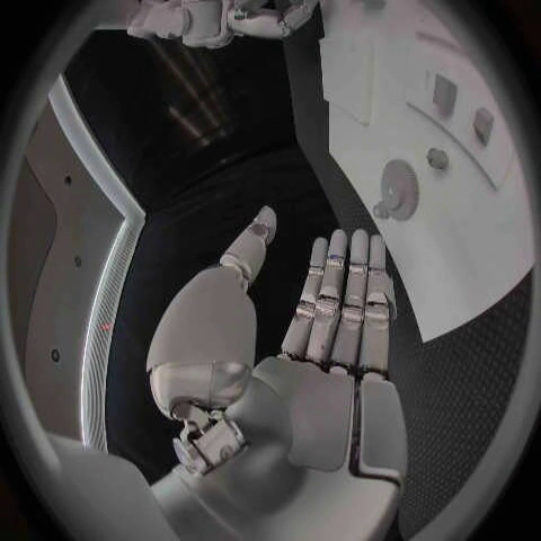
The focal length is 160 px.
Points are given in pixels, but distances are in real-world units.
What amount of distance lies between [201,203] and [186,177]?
1.382ft

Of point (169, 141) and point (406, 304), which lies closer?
point (406, 304)

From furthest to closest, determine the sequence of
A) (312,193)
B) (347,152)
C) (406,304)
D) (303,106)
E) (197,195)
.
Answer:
(197,195)
(312,193)
(303,106)
(347,152)
(406,304)

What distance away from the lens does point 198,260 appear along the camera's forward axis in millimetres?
1005

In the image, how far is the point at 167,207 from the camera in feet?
4.756

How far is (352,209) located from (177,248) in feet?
4.109

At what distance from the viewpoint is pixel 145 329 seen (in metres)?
0.875

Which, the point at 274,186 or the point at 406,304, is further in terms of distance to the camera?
the point at 274,186

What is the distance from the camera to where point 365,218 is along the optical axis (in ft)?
0.847

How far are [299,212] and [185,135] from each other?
1205mm

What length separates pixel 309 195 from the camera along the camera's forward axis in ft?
3.422

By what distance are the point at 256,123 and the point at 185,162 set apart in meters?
0.774

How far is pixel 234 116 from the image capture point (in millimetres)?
1066

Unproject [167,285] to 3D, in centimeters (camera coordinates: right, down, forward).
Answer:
(-77.8, 8.3, 98.8)

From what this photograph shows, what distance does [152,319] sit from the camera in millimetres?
896

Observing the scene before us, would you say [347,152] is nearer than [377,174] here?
No

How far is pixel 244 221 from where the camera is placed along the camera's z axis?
1059 mm

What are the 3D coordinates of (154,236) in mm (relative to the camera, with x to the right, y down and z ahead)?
(-1202, -290, 1296)

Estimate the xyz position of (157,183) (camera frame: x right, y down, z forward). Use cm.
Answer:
(-130.1, -79.8, 134.8)

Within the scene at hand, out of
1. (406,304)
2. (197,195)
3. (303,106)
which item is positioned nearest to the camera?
(406,304)

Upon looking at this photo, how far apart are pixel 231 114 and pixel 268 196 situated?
712mm

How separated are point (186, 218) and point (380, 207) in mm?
1468

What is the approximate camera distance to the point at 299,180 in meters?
1.129
